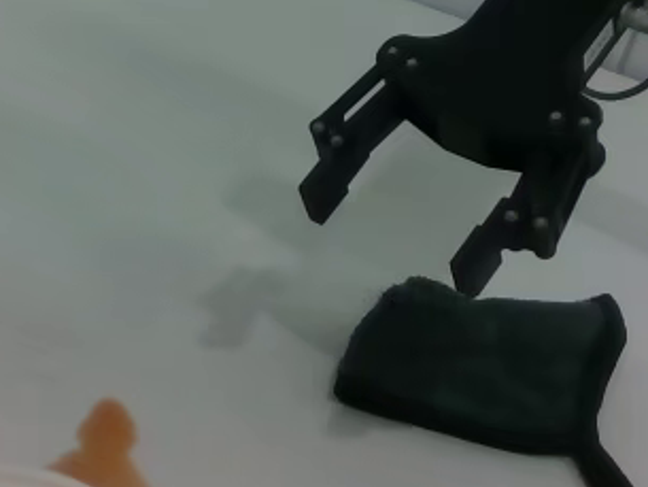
Prompt: am i right that point (83, 122) is further from camera than point (517, 115)
Response: Yep

Prompt: how far away is point (105, 198) from the camera in this shot
(Unit: millimeters) No need to be exact.
Response: 597mm

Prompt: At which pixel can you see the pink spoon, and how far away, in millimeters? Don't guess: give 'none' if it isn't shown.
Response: none

